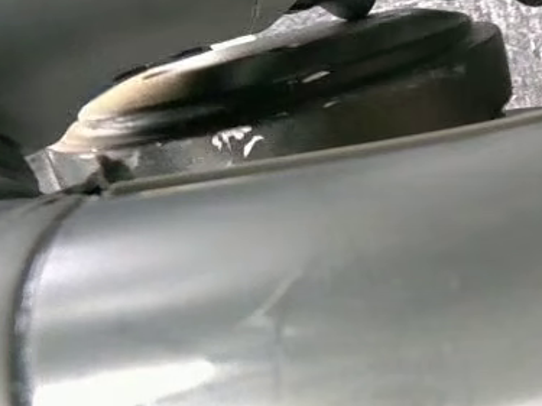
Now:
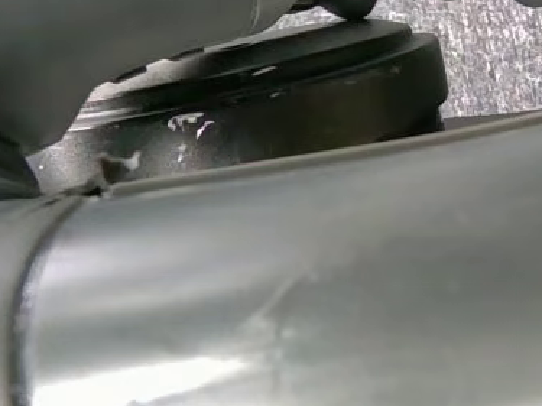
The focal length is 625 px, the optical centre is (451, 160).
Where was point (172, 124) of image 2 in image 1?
[218, 141]
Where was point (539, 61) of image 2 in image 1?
out of view
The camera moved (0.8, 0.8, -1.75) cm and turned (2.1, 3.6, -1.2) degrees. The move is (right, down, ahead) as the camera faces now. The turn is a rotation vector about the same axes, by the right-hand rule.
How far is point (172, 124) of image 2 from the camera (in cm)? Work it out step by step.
Same point in image 1: (218, 141)
Lens distortion: small
With the camera's turn undone = (218, 141) rotated by (-2.1, -3.6, 1.2) degrees = (173, 158)
Parallax in y = 158 - 124 = 34 px
Pixels from centre = 158 - 160 = -2 px
Depth = (focal length · move down - pixels from centre · move ahead) / parallax = (625 · 0.8 - (-2) · (-1.75)) / 34 = (500 - 3.5) / 34 = 496.5 / 34 = 14.6 cm
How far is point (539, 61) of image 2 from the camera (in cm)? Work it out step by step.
Same point in image 1: out of view, so can't triangulate
Depth ≈ 85.0 cm
